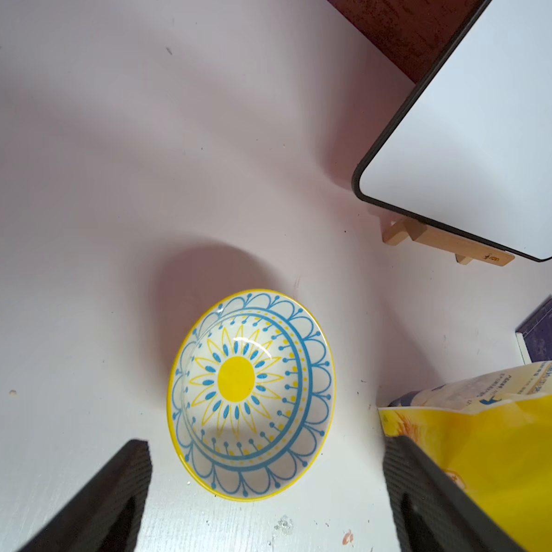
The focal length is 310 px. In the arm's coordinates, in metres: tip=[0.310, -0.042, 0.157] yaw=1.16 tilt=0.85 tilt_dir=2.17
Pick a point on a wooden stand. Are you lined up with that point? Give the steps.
Wooden stand: pixel (470, 251)
Spot straight below the gripper: (177, 405)
Gap right in the image: about 0.337 m
Gap up in the image: about 0.134 m
Image right, in the arm's axes = (cos(yaw), sin(yaw)) = (cos(1.16), sin(1.16)) = (0.399, 0.917)
Image up, in the arm's axes = (-sin(yaw), cos(yaw)) = (-0.917, 0.399)
Move = gap right * image right + gap up * image up = 0.337 * (0.399, 0.917) + 0.134 * (-0.917, 0.399) = (0.012, 0.362) m
Target = tip + move = (0.310, -0.042) + (0.012, 0.362) = (0.322, 0.320) m
Distance to move = sqrt(0.012^2 + 0.362^2) = 0.362 m
Lined up (within 0.02 m)? 0.362 >= 0.02, so no
